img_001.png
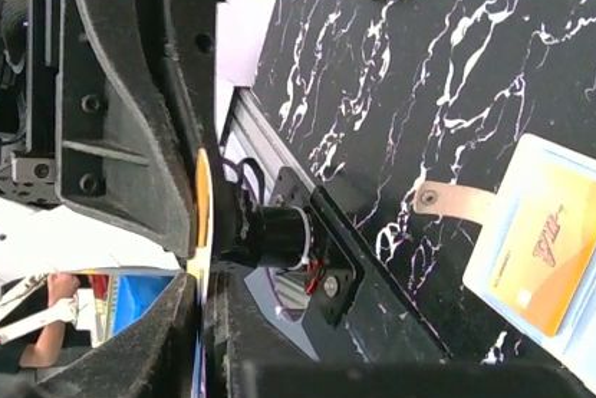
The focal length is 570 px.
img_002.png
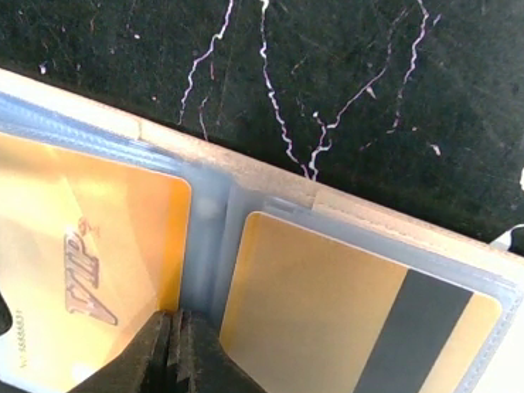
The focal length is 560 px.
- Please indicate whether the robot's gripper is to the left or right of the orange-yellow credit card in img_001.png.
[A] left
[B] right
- A
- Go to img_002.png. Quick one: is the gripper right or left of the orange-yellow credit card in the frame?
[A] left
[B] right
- B
